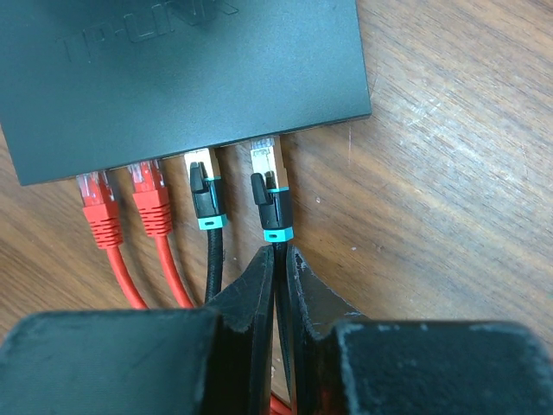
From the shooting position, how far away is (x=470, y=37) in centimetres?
12.7

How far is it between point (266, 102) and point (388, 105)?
0.051m

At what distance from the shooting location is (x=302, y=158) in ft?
0.491

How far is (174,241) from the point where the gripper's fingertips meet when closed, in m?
0.058

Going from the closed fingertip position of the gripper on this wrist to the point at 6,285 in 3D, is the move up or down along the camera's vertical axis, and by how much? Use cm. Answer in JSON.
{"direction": "down", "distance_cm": 2.6}

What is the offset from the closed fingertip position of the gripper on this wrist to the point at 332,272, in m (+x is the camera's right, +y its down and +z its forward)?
(0.024, 0.010, 0.008)

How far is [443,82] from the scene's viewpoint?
0.432ft

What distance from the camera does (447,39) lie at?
12.8 cm

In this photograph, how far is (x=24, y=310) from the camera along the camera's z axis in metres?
0.204

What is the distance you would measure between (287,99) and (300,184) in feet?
0.140

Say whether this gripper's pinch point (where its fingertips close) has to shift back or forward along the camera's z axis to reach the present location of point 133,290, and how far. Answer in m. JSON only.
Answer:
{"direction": "forward", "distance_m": 0.019}

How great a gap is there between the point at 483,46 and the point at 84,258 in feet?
0.702

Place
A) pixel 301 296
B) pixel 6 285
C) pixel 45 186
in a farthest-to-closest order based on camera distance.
1. pixel 6 285
2. pixel 45 186
3. pixel 301 296

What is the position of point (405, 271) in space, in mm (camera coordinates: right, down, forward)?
(54, 26, 150)

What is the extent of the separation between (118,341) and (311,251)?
0.129 metres

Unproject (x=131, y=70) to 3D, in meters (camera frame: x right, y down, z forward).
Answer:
(-0.059, -0.055, 0.131)

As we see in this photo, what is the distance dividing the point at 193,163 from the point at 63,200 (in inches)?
3.62

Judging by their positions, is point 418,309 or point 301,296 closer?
point 301,296

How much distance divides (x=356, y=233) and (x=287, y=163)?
0.143 ft

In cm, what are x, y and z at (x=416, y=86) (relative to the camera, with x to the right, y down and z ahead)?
(5.3, -5.0, 13.4)

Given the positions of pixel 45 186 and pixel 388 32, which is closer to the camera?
pixel 388 32

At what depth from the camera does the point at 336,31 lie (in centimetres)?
11.0

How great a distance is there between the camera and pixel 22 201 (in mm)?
187

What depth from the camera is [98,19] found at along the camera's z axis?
12.9 cm

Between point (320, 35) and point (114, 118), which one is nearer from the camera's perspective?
point (320, 35)

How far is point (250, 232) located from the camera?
0.162m

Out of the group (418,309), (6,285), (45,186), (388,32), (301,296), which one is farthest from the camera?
(6,285)
